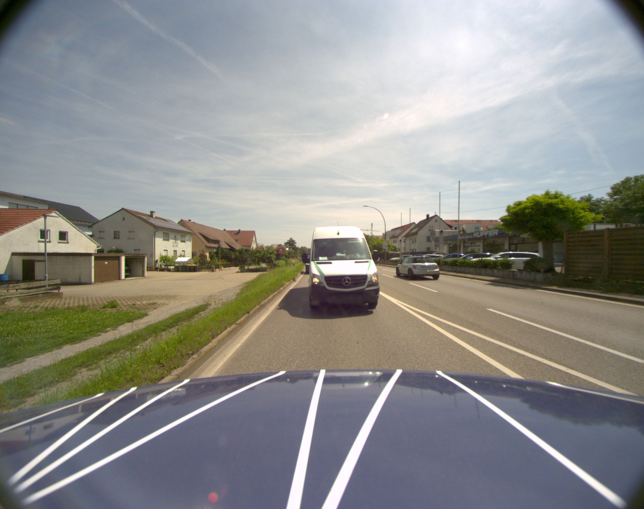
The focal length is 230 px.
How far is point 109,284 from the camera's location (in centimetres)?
1919

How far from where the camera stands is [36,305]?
400 inches

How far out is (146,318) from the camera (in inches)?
306

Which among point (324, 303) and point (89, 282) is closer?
point (324, 303)

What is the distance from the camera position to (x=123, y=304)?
10347mm

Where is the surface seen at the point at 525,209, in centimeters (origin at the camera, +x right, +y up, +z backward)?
(961, 227, -1075)

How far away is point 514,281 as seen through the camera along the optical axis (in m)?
11.7

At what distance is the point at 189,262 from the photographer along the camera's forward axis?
118 feet

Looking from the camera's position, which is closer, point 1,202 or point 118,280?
point 118,280

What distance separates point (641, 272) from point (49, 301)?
2372 cm

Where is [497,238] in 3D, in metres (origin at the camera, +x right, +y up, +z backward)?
(20.70, 2.17, -26.94)

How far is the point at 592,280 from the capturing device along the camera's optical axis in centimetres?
828

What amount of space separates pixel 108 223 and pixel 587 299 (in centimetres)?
4850

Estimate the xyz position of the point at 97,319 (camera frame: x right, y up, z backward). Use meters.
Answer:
(-7.23, -2.01, -7.25)

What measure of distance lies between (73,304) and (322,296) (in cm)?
1273

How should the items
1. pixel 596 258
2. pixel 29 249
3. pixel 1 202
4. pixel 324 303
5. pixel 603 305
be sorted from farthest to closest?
pixel 1 202 → pixel 29 249 → pixel 596 258 → pixel 603 305 → pixel 324 303

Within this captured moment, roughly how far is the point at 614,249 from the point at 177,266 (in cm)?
4055

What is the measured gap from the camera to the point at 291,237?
77.4 metres

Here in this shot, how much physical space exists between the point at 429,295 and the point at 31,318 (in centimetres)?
1372

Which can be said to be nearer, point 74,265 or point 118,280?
point 74,265

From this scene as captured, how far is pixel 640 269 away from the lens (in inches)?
277

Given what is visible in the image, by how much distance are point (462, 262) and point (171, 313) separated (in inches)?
704

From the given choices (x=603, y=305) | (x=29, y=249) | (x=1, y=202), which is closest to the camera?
(x=603, y=305)
